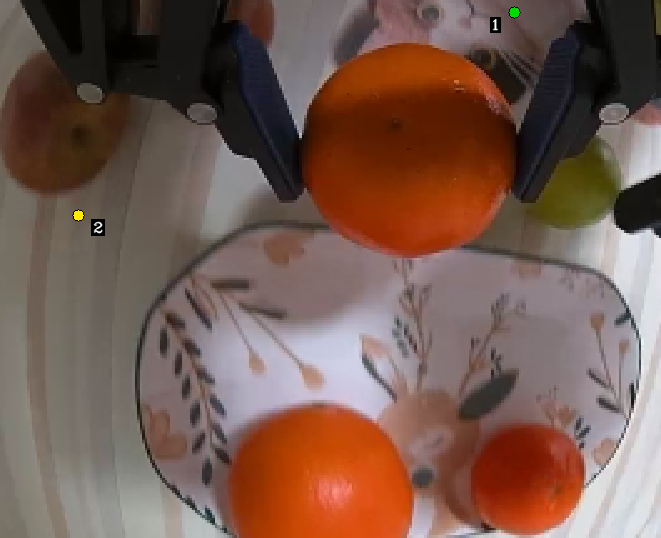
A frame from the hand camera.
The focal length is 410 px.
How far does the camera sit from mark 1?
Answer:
0.199 meters.
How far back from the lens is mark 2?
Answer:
0.179 meters.
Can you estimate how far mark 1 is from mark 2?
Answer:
0.269 meters.
